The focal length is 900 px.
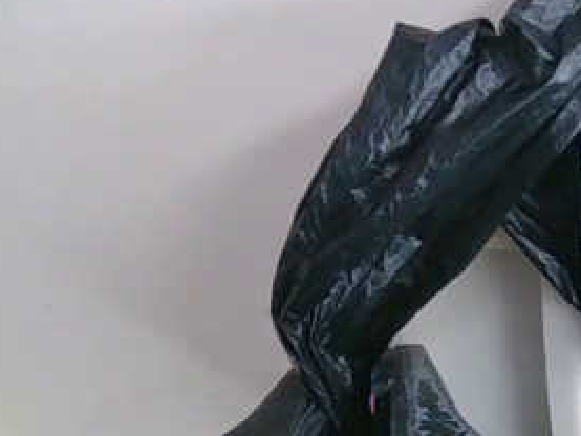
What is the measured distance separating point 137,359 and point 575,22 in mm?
127

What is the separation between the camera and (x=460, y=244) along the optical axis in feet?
0.394

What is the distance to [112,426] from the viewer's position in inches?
8.84

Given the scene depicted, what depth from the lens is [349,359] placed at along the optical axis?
0.406 feet

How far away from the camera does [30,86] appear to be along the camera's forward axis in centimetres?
21.0

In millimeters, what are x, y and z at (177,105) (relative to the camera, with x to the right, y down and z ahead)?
(-22, -22, 182)

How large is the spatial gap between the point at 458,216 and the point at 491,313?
1.02 inches

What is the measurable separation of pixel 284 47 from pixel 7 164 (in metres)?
0.085

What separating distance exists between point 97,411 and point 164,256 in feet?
0.185

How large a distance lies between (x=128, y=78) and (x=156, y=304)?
0.155ft

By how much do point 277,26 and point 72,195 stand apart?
0.220ft

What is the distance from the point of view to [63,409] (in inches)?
9.27

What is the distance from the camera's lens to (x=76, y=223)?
205mm

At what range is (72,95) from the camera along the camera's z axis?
0.201 meters

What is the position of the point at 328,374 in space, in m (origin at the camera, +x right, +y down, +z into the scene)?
(0.006, 0.021, 0.125)

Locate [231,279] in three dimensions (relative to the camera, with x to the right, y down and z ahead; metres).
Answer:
(-0.011, 0.012, 0.178)

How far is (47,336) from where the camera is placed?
225 mm

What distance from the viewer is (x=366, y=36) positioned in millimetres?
152
